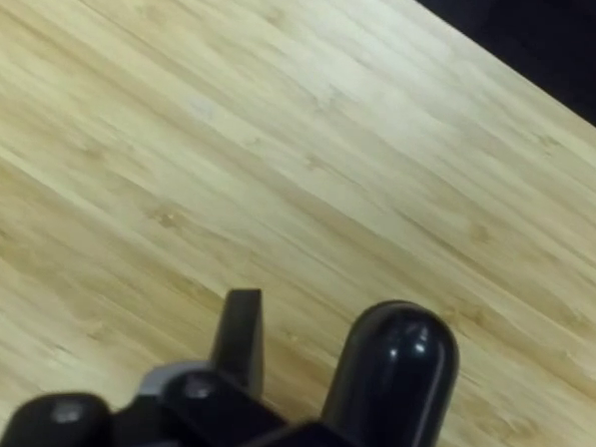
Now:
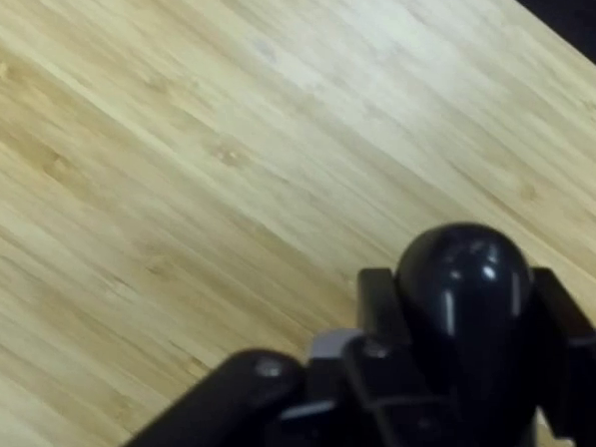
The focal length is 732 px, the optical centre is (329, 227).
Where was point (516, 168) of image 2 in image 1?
[466, 210]
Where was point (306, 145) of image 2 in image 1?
[246, 201]
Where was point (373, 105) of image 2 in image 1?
[314, 155]
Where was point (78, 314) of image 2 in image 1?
[21, 384]
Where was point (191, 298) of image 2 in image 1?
[132, 362]
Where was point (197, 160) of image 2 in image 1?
[134, 224]
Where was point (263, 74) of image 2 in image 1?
[199, 132]
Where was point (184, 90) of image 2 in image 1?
[119, 154]
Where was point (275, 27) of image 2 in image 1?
[210, 83]
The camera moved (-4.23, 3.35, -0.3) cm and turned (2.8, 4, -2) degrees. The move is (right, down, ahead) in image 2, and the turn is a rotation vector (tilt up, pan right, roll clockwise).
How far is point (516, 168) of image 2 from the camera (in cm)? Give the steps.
Same point in image 1: (466, 210)
Lens distortion: small
Without the rotation = (466, 210) rotated by (-2.8, -4, 2) degrees = (414, 250)
Shift in x = 414 - 516 = -102 px
Pixels from centre = 414 - 329 = 85 px
Depth = (focal length · move right - pixels from centre · move ahead) / shift = (732 · (-4.23) - 85 · (-0.3)) / (-102) = (-3096.36 - (-25.5)) / (-102) = -3070.86 / (-102) = 30.1 cm
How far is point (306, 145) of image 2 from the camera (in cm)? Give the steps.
Same point in image 1: (246, 201)
Lens distortion: small
Without the rotation = (246, 201) rotated by (-2.8, -4, 2) degrees = (194, 233)
Shift in x = 194 - 306 = -112 px
Pixels from centre = 194 - 329 = -135 px
Depth = (focal length · move right - pixels from centre · move ahead) / shift = (732 · (-4.23) - (-135) · (-0.3)) / (-112) = (-3096.36 - 40.5) / (-112) = -3136.86 / (-112) = 28.0 cm
